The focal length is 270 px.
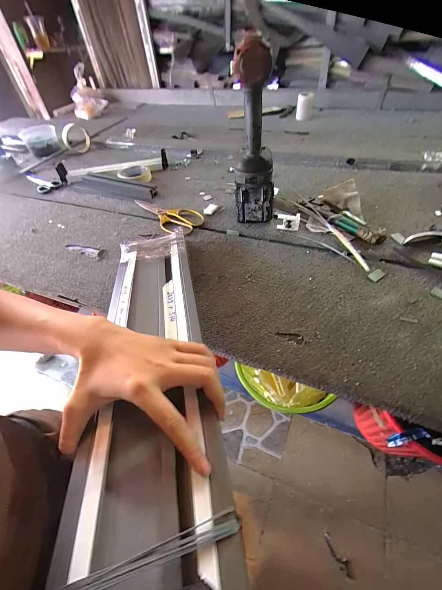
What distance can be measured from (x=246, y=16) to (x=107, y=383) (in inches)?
68.78

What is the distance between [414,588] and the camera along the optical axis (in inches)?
37.23

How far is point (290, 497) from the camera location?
114.1 centimetres

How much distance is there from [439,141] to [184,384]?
1.839 meters

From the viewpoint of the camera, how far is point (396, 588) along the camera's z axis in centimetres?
94.3

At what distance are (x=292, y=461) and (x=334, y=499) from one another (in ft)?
0.665

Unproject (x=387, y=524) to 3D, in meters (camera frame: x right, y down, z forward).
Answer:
(0.653, 0.899, 1.070)

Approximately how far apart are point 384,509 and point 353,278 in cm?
118.9

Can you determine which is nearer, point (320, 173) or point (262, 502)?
point (320, 173)

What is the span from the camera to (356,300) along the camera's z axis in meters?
0.429

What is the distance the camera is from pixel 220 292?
1.525 feet

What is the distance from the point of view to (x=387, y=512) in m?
1.100

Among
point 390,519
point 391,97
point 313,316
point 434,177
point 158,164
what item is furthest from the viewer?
point 391,97

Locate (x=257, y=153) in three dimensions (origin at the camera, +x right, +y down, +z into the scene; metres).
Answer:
(0.066, -0.259, 0.499)

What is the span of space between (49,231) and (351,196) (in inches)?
26.93

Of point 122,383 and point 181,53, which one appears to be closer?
point 122,383

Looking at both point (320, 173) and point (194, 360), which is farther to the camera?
point (320, 173)

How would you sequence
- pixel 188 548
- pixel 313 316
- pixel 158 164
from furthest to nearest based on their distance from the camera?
pixel 158 164 → pixel 313 316 → pixel 188 548

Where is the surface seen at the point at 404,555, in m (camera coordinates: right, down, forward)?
(0.676, 0.960, 1.006)

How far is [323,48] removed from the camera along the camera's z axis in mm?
1527

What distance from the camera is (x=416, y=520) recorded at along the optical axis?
1086mm

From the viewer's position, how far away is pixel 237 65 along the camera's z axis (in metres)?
0.406

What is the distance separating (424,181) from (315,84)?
4.607 ft
